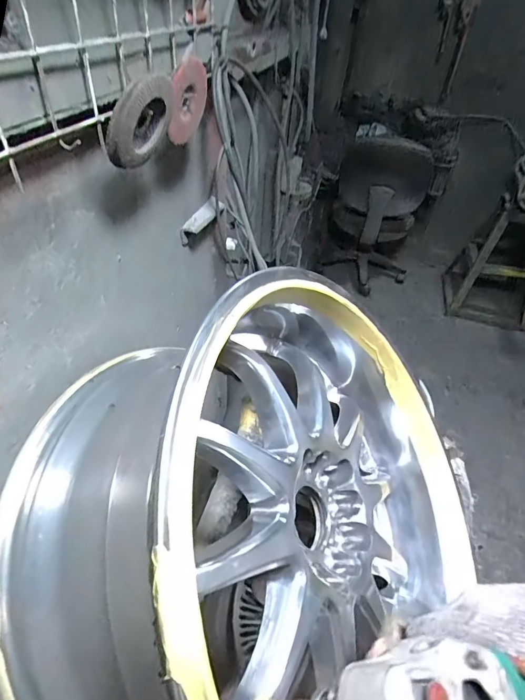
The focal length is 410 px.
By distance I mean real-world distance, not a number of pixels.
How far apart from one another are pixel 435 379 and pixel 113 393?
1495mm

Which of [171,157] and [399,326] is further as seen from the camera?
[399,326]

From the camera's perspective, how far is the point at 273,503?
0.362m

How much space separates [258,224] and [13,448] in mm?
960

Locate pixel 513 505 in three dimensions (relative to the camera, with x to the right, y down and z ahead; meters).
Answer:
(0.818, 0.507, 1.322)

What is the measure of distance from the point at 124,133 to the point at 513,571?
1.408 m

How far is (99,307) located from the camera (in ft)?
1.795

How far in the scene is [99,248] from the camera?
1.682 ft

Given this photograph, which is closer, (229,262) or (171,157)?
(171,157)

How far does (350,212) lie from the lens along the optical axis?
189.1 cm

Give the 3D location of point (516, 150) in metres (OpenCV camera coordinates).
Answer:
(0.924, -0.727, 1.474)

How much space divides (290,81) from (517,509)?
144.0 cm

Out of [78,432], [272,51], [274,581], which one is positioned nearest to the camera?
[274,581]

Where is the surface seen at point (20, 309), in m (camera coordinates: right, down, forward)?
(-0.251, -0.042, 0.421)

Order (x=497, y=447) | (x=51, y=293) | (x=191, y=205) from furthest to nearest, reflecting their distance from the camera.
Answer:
(x=497, y=447) → (x=191, y=205) → (x=51, y=293)

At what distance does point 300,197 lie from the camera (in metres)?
1.465

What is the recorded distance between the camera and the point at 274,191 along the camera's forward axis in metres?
1.217

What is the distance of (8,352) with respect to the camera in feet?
1.369

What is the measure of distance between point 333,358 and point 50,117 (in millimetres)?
409

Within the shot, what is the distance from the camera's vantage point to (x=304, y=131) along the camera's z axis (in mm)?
1175

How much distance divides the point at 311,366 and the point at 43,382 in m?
0.319

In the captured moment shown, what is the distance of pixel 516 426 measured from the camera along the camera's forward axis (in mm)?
1558
